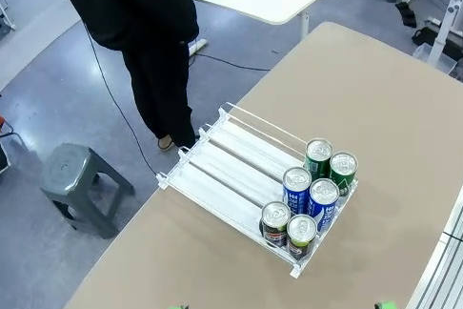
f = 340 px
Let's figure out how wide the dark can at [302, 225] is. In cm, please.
It's about 4.2 cm across.
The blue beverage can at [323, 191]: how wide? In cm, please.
roughly 4.5 cm
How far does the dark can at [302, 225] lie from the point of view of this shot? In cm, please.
58.3 cm from the camera.
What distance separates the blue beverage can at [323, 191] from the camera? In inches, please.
23.3 in from the camera.
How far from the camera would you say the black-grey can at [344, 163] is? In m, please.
Around 0.617 m.
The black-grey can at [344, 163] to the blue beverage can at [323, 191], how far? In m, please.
Roughly 0.071 m in a straight line.
